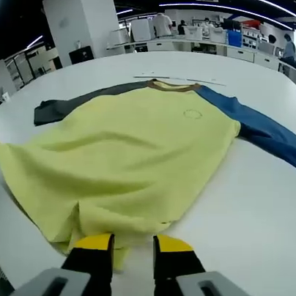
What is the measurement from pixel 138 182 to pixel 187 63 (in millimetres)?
607

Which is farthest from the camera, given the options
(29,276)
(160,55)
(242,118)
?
(160,55)

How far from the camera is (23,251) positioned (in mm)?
105

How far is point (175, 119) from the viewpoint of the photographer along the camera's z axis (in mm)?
252

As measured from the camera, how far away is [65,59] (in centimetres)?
246.4

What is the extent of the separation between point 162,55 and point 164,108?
0.64 metres

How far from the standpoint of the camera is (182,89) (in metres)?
0.35

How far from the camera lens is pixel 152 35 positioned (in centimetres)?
199.9

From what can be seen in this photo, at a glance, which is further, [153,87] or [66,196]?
[153,87]

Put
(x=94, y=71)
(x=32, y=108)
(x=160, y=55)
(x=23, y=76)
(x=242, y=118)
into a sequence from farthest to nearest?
(x=23, y=76)
(x=160, y=55)
(x=94, y=71)
(x=32, y=108)
(x=242, y=118)

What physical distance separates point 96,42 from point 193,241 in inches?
117.38

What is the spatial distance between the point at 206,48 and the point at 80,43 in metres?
3.50

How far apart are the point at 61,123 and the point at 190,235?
0.31 metres

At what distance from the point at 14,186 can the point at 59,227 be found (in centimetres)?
10.8

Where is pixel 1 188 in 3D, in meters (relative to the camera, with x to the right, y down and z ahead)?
(-0.270, 0.068, 0.181)

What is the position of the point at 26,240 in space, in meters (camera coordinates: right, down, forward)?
(-0.144, 0.109, 0.117)

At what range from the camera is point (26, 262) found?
9.6 centimetres

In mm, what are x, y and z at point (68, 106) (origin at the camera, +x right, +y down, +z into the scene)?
(-213, -121, 371)

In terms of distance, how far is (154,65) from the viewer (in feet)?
1.90

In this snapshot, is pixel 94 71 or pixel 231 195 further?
pixel 94 71

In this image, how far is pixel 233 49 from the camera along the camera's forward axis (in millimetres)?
1536

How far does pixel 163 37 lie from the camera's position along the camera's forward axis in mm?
2129

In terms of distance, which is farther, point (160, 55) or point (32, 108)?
point (160, 55)
